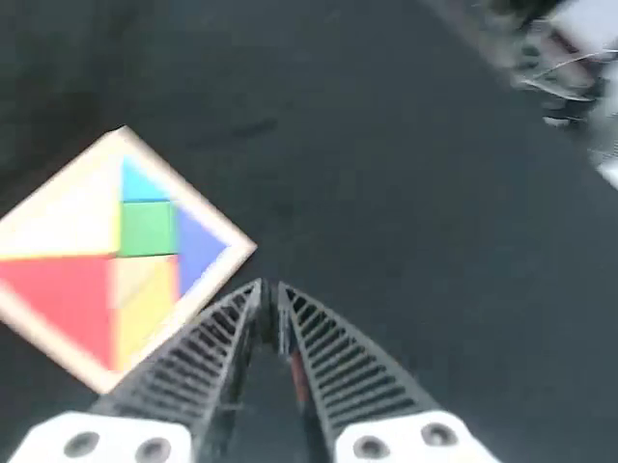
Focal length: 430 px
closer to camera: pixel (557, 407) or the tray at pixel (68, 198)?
the tray at pixel (68, 198)
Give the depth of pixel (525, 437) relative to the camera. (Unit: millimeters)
roughly 335 mm
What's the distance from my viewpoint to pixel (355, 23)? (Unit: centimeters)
roughly 37.3 cm
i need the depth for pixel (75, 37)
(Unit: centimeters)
roughly 28.9 cm
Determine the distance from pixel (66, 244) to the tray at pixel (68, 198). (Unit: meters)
roughly 0.029 m
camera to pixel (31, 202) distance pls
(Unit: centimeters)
roughly 25.5 cm
